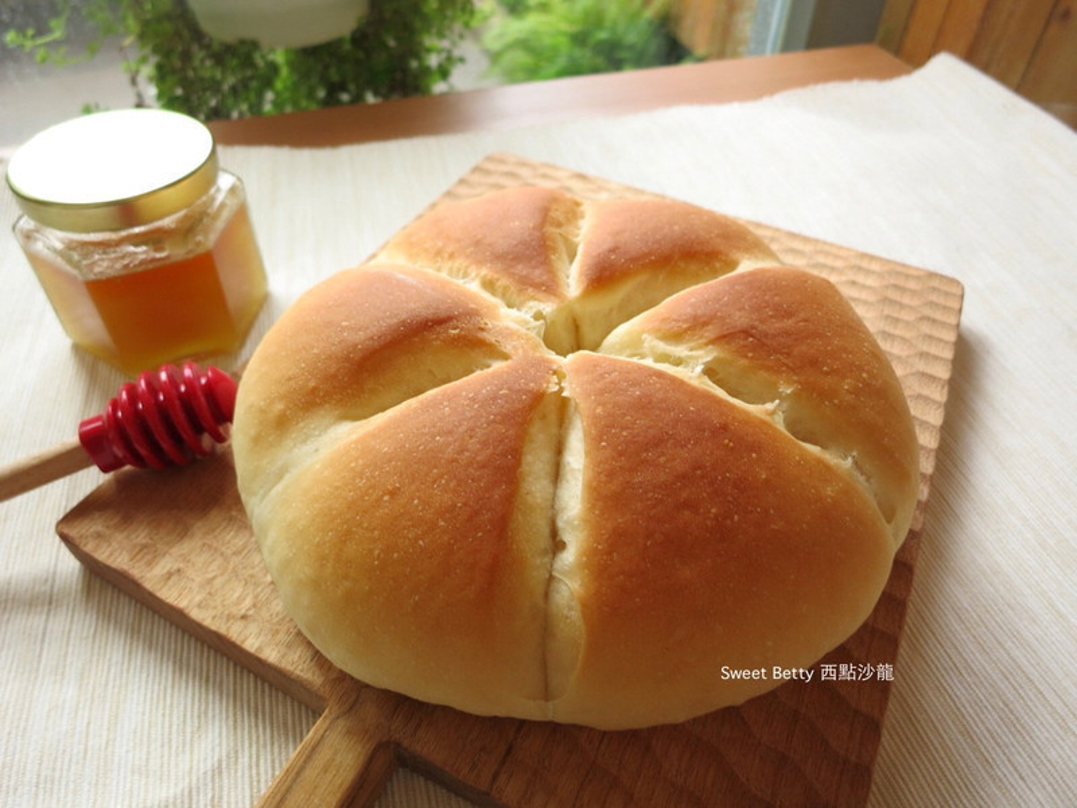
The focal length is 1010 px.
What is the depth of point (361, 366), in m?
0.308
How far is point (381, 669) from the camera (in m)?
0.281
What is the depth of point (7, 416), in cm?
40.4
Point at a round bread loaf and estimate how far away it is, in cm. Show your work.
Location: (572, 462)
Edge pixels: (233, 446), (917, 473)
Span in the image = sqrt((917 - 233)^2 + (473 - 446)^2) = 685 px
Actual span: about 19.5 cm
Depth = focal length * actual span / span in the image = 1010 * 19.5 / 685 = 28.8 cm
